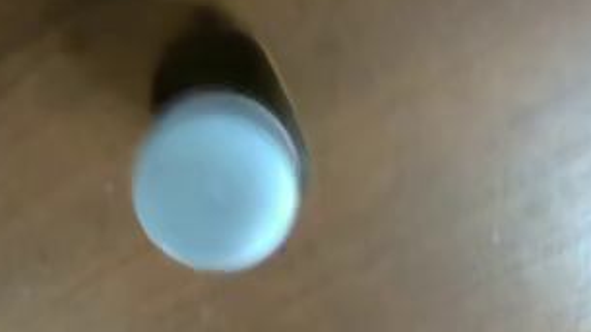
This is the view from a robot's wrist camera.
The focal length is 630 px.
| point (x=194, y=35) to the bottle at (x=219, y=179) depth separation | 103 millimeters |
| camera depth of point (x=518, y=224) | 235 millimeters |
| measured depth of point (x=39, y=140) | 218 millimeters |
